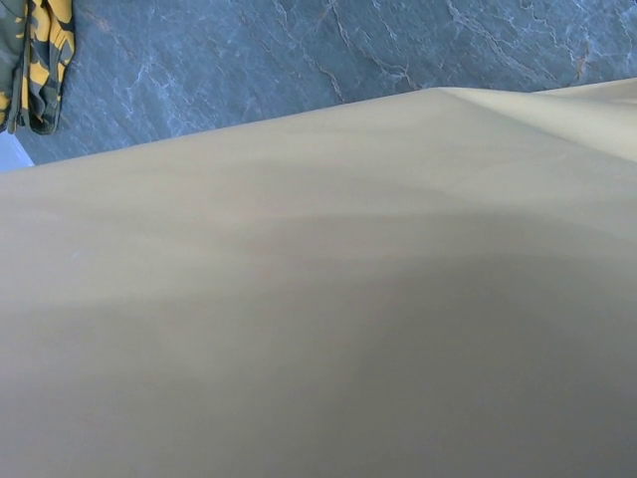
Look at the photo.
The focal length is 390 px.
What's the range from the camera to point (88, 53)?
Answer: 16.6 inches
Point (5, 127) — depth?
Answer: 20.6 inches
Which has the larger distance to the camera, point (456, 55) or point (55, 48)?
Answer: Point (55, 48)
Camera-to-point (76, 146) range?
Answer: 20.5 inches
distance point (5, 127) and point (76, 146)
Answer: 4.0 inches
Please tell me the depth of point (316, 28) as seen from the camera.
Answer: 10.9 inches
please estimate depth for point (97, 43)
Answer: 16.0 inches
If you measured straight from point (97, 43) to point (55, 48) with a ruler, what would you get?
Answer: 2.7 inches
